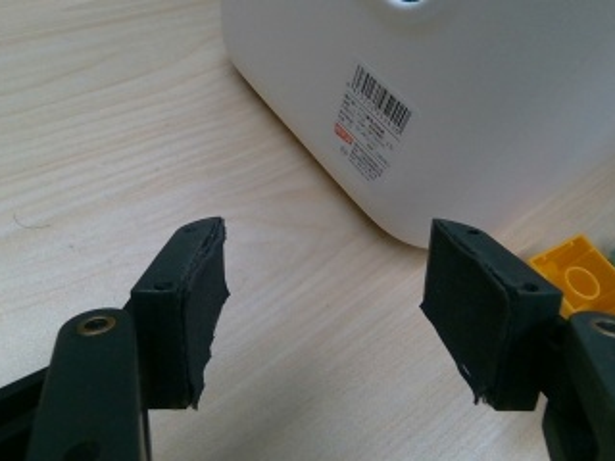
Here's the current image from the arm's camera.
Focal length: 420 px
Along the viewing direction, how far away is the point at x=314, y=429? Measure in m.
0.131
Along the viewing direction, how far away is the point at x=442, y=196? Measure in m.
0.137
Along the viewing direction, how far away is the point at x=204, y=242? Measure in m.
0.087
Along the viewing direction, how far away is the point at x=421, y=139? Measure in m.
0.126
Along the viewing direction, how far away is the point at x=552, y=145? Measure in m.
0.118
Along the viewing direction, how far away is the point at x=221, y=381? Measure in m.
0.133
